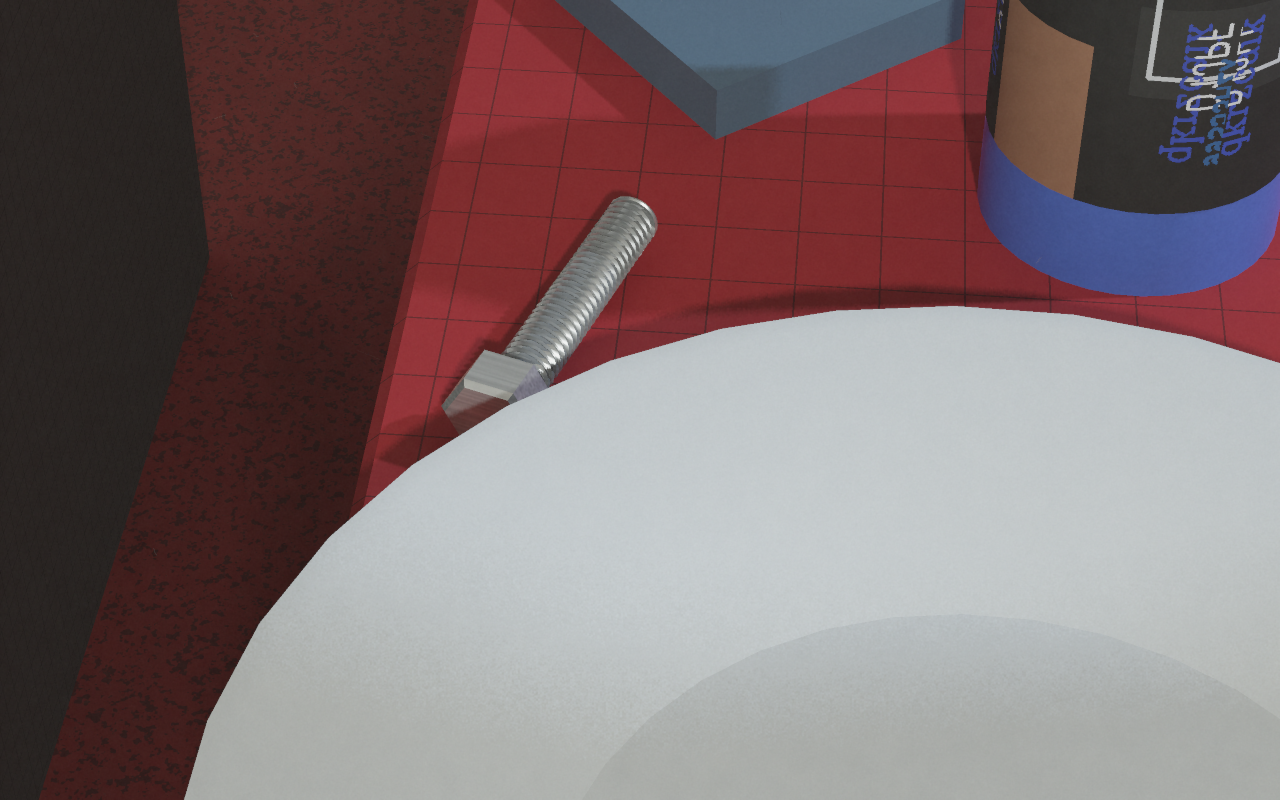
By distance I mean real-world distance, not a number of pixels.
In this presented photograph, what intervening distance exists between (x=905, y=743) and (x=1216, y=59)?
0.345ft

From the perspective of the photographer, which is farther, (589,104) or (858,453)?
(589,104)

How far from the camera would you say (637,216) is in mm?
396

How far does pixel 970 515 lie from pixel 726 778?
1.97 inches

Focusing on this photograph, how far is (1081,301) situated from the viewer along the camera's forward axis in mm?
398

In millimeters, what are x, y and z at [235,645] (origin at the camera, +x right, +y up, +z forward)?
(-186, -113, 1284)

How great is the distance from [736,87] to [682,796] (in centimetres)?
13.4

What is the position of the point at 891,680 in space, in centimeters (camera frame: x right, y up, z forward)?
(3.0, -3.4, 33.9)

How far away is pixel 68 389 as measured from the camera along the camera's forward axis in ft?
4.014

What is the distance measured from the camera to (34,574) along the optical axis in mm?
1187

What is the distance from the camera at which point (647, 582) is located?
13.49 inches

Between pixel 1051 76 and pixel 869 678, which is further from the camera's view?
pixel 1051 76

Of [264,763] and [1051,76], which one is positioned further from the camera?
[1051,76]

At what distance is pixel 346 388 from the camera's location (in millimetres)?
1414

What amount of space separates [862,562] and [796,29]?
113 millimetres

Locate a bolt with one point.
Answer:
[556, 318]

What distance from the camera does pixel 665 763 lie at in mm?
329

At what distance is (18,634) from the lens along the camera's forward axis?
116.8 centimetres
